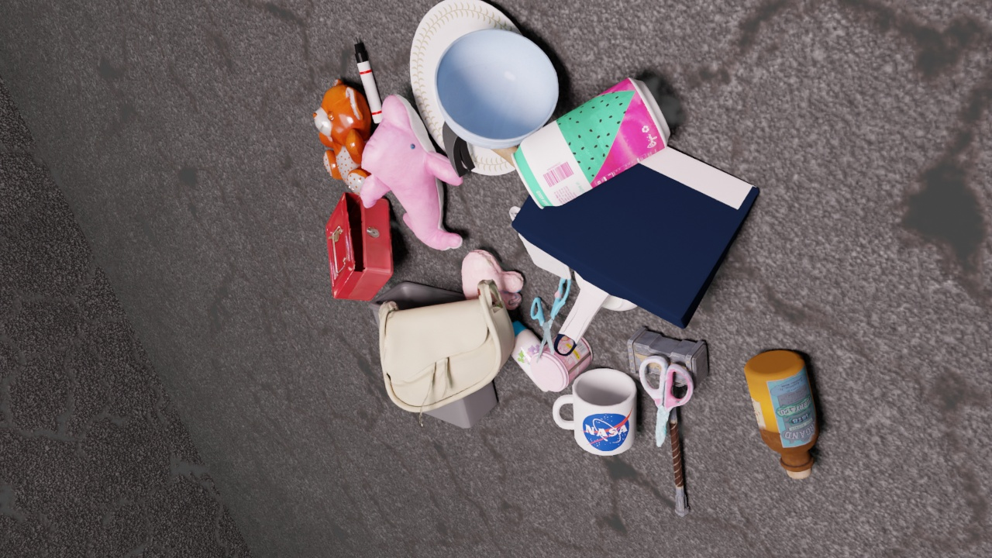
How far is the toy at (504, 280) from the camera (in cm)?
111.6
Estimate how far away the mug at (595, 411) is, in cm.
104.4
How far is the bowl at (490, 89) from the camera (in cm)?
87.2
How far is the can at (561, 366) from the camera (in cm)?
106.7
